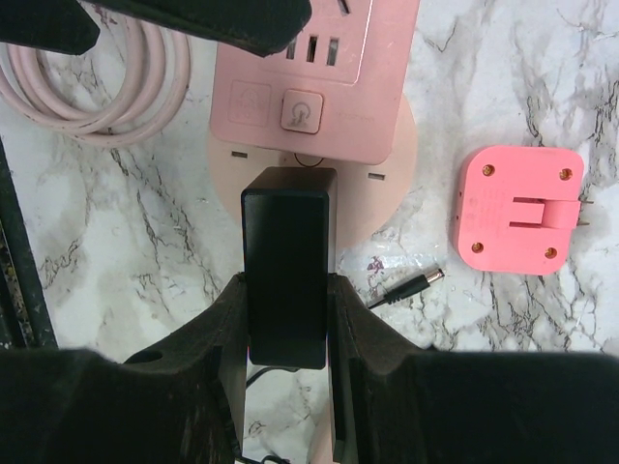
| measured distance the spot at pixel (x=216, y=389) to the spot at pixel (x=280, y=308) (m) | 0.055 |
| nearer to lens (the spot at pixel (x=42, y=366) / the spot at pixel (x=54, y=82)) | spot at pixel (x=42, y=366) |
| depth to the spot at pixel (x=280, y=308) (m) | 0.135 |
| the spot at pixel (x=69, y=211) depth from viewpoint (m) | 0.224 |
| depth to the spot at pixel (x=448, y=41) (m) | 0.191 |
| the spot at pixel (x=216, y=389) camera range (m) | 0.081 |
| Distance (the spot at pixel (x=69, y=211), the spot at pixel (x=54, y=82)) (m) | 0.072 |
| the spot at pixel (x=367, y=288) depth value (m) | 0.224 |
